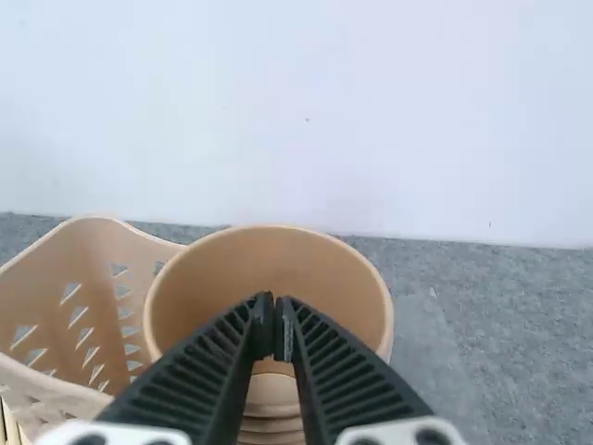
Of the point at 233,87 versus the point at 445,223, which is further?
the point at 445,223

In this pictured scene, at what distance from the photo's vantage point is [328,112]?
0.420 meters

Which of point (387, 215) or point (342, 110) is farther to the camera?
point (387, 215)

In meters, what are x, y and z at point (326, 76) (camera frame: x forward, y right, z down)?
(0.397, 0.020, -0.139)

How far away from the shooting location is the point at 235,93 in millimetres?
408

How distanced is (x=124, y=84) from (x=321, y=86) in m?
0.189

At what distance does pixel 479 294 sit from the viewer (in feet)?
1.471

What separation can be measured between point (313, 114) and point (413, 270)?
202 mm

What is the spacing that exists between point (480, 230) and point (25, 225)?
54.8cm

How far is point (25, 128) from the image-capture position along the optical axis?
1.420ft

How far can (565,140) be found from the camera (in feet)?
1.455

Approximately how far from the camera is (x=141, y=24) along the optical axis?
37.0 cm

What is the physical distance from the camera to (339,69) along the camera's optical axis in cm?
39.3

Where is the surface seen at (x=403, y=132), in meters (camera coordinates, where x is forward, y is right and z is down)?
(0.432, 0.101, -0.094)

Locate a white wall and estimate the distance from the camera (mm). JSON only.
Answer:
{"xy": [297, 101], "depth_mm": 412}

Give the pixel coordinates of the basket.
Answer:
(65, 287)

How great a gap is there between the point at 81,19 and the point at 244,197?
23.1 cm

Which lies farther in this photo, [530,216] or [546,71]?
[530,216]

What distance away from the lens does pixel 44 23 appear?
1.212 ft
